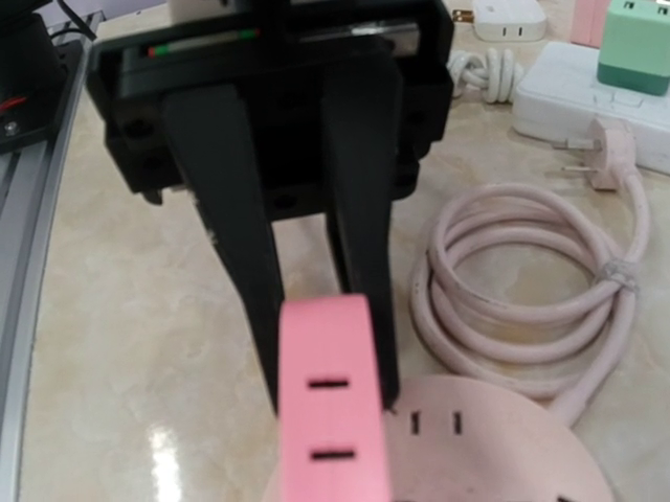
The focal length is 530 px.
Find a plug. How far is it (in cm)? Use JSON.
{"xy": [330, 419], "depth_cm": 8.2}
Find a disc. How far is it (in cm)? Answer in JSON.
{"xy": [503, 445], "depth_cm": 14.5}
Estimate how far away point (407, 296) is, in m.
0.227
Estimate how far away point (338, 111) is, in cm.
12.2
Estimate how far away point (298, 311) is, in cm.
10.0
